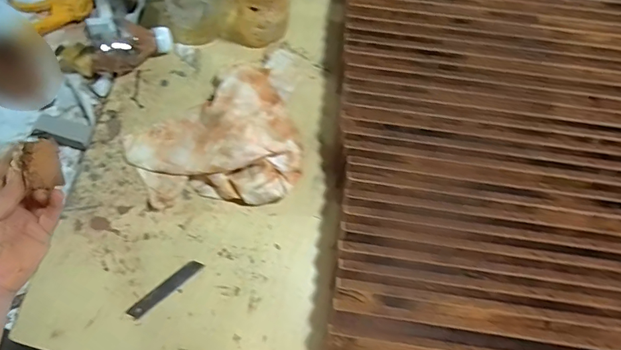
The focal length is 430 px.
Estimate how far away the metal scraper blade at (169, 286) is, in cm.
49.5
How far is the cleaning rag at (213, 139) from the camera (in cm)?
51.1
